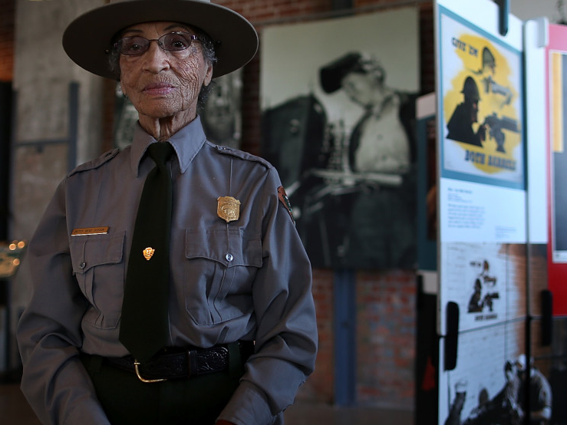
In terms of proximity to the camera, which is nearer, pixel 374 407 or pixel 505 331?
pixel 505 331

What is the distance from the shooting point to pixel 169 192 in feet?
4.19

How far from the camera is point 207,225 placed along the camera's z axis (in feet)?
4.17

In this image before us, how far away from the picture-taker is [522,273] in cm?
229

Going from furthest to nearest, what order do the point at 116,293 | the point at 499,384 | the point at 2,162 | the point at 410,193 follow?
the point at 2,162 > the point at 410,193 > the point at 499,384 > the point at 116,293

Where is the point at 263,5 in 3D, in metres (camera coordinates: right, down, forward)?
(-0.18, -1.79, 5.21)

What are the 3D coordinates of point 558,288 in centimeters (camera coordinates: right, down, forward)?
(104, 29, 234)

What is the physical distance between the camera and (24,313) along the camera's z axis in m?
1.27

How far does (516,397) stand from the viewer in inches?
91.5

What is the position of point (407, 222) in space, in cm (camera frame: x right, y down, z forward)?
(92, 7, 456)

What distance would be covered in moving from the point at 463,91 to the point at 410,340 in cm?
303

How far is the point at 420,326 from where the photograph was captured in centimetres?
316

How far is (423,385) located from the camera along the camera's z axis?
3.13 metres

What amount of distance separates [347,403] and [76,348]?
12.6ft

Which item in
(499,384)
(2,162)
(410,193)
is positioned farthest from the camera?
(2,162)

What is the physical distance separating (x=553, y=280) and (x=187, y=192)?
5.34ft

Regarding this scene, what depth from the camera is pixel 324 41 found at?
4831mm

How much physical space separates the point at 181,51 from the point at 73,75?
4938 millimetres

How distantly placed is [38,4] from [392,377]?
196 inches

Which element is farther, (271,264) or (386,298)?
(386,298)

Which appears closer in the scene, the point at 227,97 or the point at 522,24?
the point at 522,24

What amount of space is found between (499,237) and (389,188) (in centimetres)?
243

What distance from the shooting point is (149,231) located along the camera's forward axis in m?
1.24
